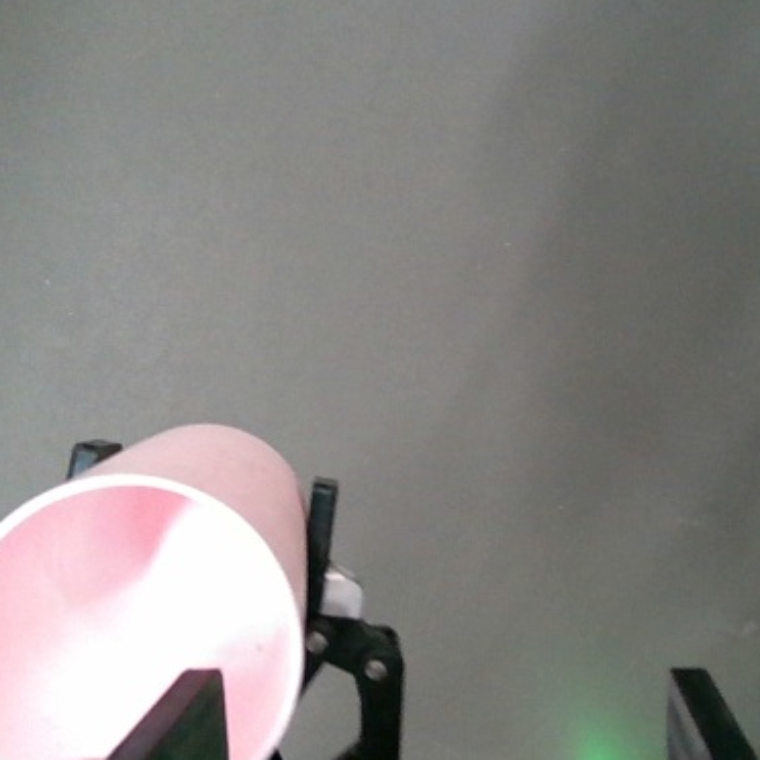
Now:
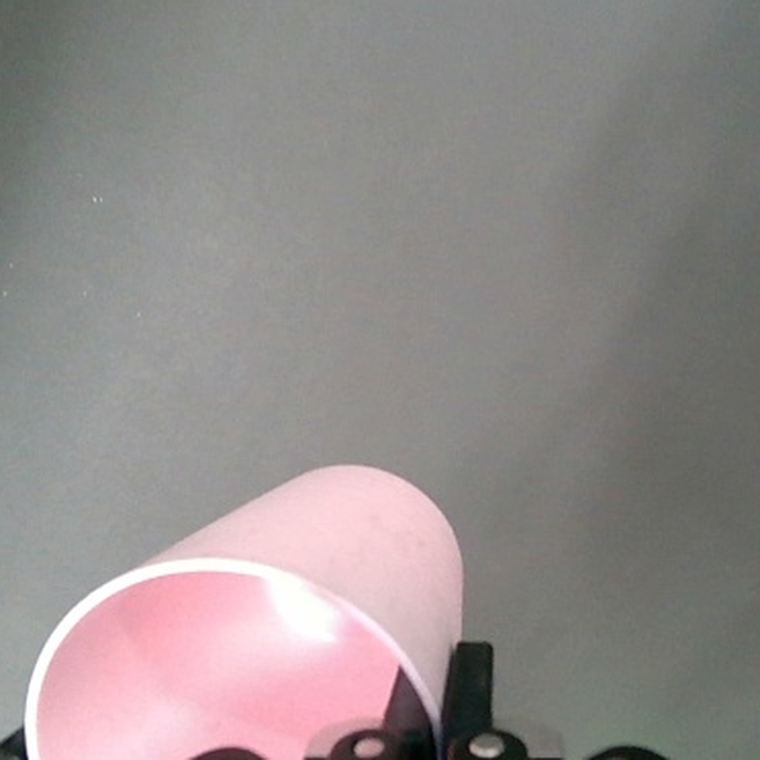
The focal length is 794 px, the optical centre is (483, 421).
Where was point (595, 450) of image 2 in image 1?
[516, 386]
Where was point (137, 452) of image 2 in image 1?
[62, 423]
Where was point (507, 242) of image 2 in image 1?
[407, 183]
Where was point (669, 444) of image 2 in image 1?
[586, 375]
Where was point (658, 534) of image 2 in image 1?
[586, 465]
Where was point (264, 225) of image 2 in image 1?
[165, 183]
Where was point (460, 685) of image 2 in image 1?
on the gripper
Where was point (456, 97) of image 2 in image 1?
[342, 40]
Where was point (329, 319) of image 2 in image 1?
[240, 274]
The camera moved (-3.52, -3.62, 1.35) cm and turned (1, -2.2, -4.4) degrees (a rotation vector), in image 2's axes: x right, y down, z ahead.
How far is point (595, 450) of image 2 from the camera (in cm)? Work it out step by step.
In image 1: (516, 386)
Lens distortion: small
Corrected for the turn = (516, 386) rotated by (-1, 2.2, 4.4) degrees = (549, 404)
Parallax in x = 549 - 595 = -46 px
Pixels from centre = 549 - 483 = 66 px
Depth = (focal length * move right - pixels from centre * move ahead) / parallax = (794 * (-3.52) - 66 * 1.35) / (-46) = (-2794.88 - 89.1) / (-46) = -2883.98 / (-46) = 62.7 cm
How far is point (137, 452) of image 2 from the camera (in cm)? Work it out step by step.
In image 1: (62, 423)
Lens distortion: small
Corrected for the turn = (62, 423) rotated by (-1, 2.2, 4.4) degrees = (101, 406)
Parallax in y = 406 - 452 = -46 px
Pixels from centre = 406 - 421 = -15 px
Depth = (focal length * move down - pixels from centre * move ahead) / parallax = (794 * (-3.62) - (-15) * 1.35) / (-46) = (-2874.28 - (-20.25)) / (-46) = -2854.03 / (-46) = 62.0 cm
